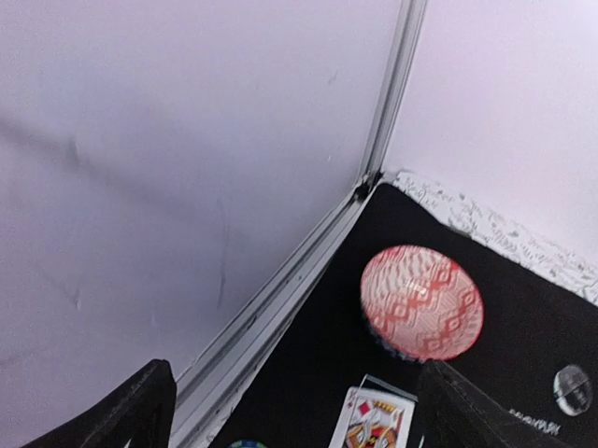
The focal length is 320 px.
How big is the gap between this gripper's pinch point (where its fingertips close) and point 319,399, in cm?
16.0

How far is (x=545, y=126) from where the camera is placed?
13.65 inches

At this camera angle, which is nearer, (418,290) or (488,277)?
(418,290)

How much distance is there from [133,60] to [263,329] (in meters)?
0.239

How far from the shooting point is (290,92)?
0.232 meters

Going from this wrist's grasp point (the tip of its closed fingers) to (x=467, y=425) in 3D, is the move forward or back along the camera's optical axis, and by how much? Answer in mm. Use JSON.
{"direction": "back", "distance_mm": 33}

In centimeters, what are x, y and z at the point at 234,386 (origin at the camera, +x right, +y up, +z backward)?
(-4.9, -13.3, -22.6)

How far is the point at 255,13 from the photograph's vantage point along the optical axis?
156 mm

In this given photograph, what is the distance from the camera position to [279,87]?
0.712 ft

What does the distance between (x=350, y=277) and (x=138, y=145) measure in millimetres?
244

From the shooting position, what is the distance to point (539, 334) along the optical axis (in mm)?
281

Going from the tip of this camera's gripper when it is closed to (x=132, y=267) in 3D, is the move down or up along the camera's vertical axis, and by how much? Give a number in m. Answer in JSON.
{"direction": "up", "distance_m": 0.025}

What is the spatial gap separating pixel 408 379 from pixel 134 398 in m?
0.243

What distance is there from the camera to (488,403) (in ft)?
0.199

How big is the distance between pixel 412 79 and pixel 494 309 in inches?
13.33

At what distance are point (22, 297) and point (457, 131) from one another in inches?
20.50

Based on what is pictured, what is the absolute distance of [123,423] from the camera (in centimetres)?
6.0

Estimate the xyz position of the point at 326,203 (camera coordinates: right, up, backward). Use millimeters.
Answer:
(41, 23, -428)

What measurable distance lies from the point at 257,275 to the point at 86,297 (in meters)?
0.200

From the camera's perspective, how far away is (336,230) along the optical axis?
442 mm

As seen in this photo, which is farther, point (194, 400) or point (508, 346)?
point (508, 346)

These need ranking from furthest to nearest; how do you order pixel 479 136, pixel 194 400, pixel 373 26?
pixel 479 136
pixel 373 26
pixel 194 400

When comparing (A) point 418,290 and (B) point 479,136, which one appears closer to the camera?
(A) point 418,290

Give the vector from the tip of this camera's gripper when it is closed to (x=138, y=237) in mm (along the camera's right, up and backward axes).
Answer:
(-88, 42, -68)

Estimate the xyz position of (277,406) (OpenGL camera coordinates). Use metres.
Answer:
(-0.014, -0.144, -0.216)

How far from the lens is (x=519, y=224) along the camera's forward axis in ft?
1.452

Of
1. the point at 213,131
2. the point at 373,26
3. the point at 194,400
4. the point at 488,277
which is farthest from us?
the point at 488,277
